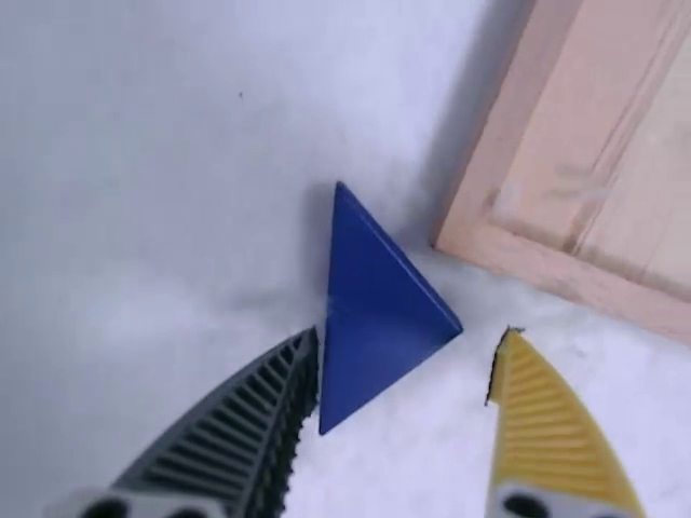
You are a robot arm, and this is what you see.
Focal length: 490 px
Compute the depth of the spot at (493, 116) in camera coordinates.
=> 0.115 m
Camera-to-tray at pixel (540, 256) range?
=> 0.125 m
What distance is the spot at (534, 174) from the camera at?
=> 0.121 m
Give me the range from the camera to the spot at (138, 270).
=> 0.131 m
